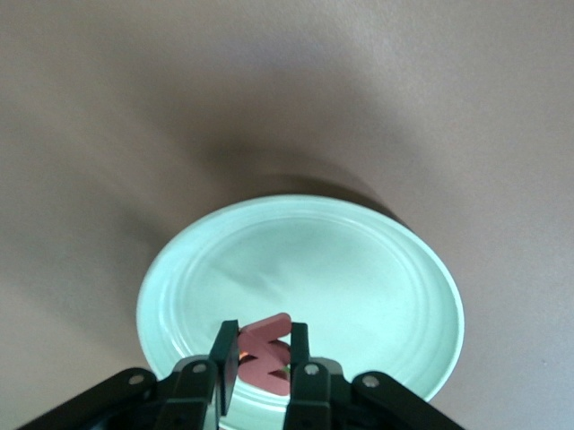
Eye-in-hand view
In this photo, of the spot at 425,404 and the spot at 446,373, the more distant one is the spot at 446,373.
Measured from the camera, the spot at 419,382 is 23 centimeters away.
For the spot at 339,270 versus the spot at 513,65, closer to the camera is the spot at 513,65.
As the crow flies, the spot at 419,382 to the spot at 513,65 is 20 centimeters.
